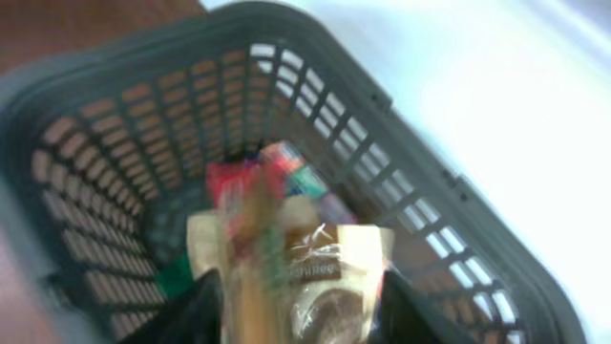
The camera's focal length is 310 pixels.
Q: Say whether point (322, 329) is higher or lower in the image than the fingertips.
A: lower
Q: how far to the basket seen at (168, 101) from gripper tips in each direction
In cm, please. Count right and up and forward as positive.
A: [-14.2, 0.3, 25.0]
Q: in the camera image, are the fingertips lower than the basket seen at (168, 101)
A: yes
